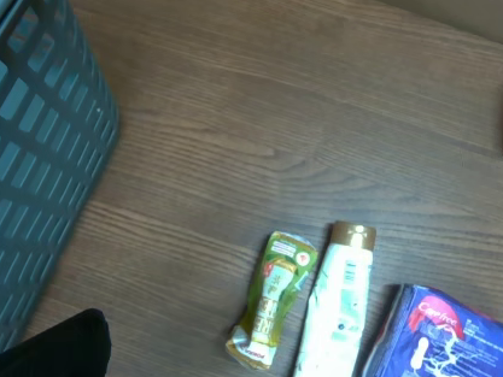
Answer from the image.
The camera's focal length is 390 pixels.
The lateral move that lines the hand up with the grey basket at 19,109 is 19 cm left.
